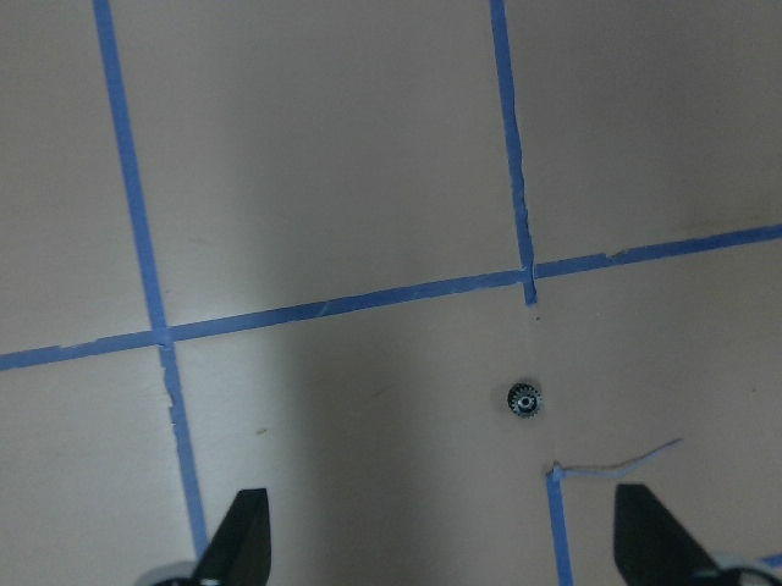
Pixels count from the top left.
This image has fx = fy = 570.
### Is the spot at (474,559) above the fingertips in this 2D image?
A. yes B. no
B

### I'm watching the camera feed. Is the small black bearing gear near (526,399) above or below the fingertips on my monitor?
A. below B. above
B

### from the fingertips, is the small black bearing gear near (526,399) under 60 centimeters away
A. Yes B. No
A

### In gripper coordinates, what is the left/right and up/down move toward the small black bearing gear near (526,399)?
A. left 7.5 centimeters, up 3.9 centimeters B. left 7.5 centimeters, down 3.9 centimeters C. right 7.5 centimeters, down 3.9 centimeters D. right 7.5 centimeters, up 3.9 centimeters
C

